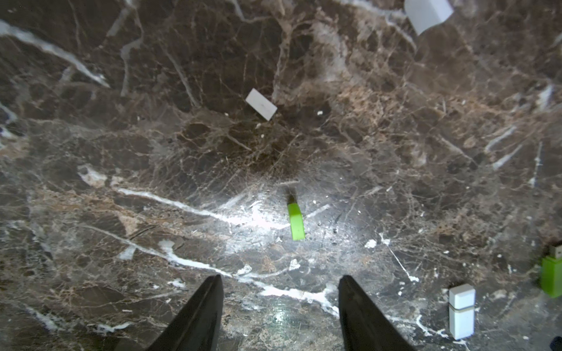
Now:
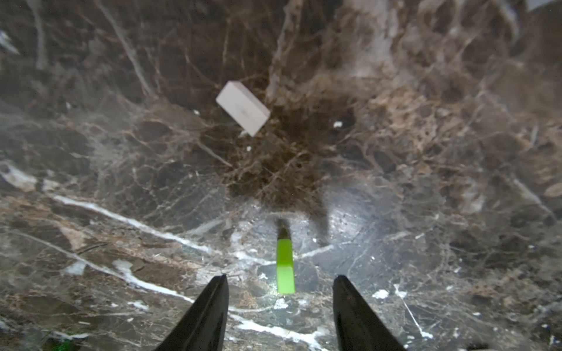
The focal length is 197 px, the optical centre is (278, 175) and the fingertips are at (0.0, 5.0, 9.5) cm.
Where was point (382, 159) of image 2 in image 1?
[352, 134]
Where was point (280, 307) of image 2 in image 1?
[294, 268]
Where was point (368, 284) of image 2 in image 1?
[359, 236]
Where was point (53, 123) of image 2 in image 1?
[126, 132]
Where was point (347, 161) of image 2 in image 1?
[329, 137]
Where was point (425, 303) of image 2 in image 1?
[406, 247]
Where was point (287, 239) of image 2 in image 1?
[294, 204]
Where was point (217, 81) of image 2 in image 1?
[240, 92]
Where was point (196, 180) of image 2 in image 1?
[226, 164]
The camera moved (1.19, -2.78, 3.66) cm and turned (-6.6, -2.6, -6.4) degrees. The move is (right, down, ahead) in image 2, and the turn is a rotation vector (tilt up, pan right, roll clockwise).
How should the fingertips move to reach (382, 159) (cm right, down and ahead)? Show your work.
Same point in image 1: (352, 134)
Lens distortion: small
Corrected for the turn = (352, 134) rotated by (6.6, 2.6, 6.4) degrees = (370, 118)
Parallax in y = 118 - 159 = -41 px
Pixels from centre = 118 - 175 = -57 px
Depth = (focal length * move down - pixels from centre * move ahead) / parallax = (197 * (-2.78) - (-57) * 3.66) / (-41) = (-547.66 - (-208.62)) / (-41) = -339.04 / (-41) = 8.3 cm
Right of the camera = (x - centre x) * depth / focal length = (382 - 278) * 8.3 / 197 = 4.4 cm
Down from the camera = (y - centre y) * depth / focal length = (159 - 175) * 8.3 / 197 = -0.7 cm
From the fingertips = (right, down, depth) - fingertips = (4.4, -0.7, 8.3) - (0.0, 5.0, 9.5) = (4.4, -5.7, -1.2) cm
Would closing now pinch that exact spot? no
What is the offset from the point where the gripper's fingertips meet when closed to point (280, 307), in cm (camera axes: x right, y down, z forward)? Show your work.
Same point in image 1: (294, 268)
Lens distortion: small
Corrected for the turn = (294, 268) rotated by (6.6, 2.6, 6.4) degrees = (293, 243)
Parallax in y = 243 - 307 = -64 px
Pixels from centre = 243 - 175 = 68 px
Depth = (focal length * move down - pixels from centre * move ahead) / parallax = (197 * (-2.78) - 68 * 3.66) / (-64) = (-547.66 - 248.88) / (-64) = -796.54 / (-64) = 12.4 cm
Right of the camera ≈ 0.1 cm
Down from the camera ≈ 7.8 cm
From the fingertips = (right, down, depth) - fingertips = (0.1, 7.8, 12.4) - (0.0, 5.0, 9.5) = (0.1, 2.8, 2.9) cm
Would closing now pinch that exact spot? no
